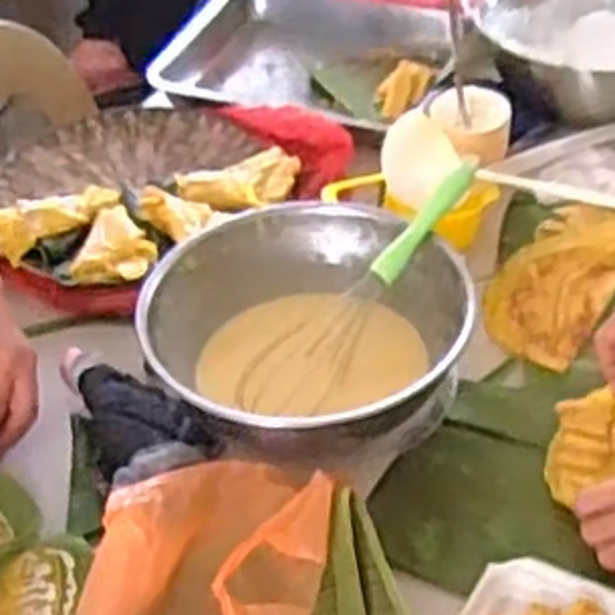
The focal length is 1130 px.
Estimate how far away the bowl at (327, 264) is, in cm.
88.3
